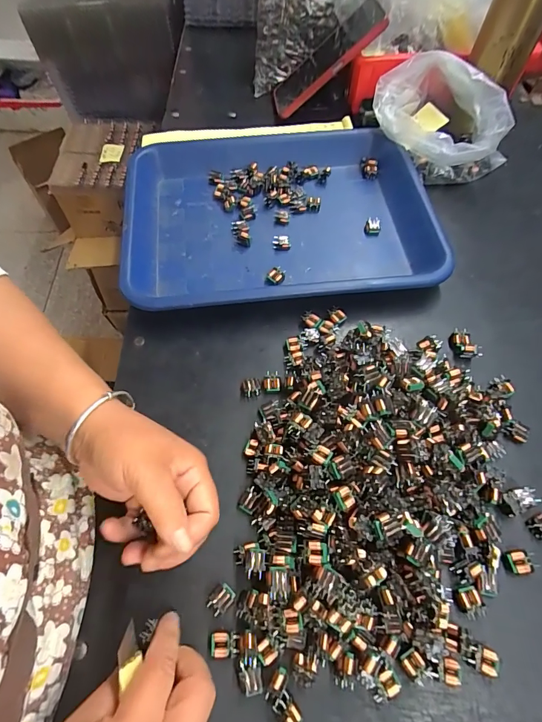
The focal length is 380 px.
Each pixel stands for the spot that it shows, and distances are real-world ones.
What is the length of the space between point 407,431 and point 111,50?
35.60 inches

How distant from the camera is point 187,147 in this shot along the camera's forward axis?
1.582 ft

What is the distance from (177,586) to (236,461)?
0.103 meters

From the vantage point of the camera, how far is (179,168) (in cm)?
48.0

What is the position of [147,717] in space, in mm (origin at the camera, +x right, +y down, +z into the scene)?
(-66, 189, 199)

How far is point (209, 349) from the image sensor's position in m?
0.381

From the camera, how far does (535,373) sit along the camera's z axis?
382mm

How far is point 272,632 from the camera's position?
0.869ft

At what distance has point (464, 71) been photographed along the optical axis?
45.3 cm

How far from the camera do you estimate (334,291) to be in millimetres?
379

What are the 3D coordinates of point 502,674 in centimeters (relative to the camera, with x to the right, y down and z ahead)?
(15.5, 21.2, 26.8)

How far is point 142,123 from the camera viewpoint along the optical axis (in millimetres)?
844

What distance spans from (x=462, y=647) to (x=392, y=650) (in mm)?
47

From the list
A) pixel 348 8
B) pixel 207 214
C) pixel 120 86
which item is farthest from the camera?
pixel 120 86

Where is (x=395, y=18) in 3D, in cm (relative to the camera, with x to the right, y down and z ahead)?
(15.9, -44.8, 51.4)

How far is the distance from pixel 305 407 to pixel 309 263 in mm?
189

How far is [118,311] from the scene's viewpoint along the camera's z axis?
3.400 feet

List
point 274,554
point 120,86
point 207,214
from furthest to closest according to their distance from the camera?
point 120,86, point 207,214, point 274,554

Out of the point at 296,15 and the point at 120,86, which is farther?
the point at 120,86

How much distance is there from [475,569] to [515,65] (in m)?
0.548

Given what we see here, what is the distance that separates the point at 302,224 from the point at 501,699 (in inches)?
17.59

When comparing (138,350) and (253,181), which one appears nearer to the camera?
(138,350)

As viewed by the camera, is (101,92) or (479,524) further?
(101,92)
